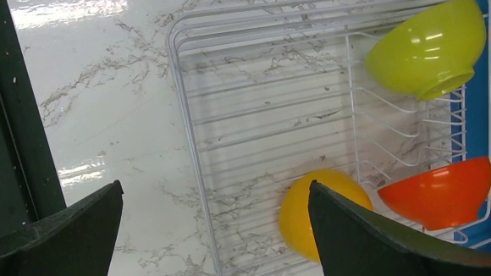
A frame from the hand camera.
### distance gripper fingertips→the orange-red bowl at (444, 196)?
28.5 cm

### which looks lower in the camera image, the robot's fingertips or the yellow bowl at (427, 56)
the robot's fingertips

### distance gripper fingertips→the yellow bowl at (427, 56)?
26.8 cm

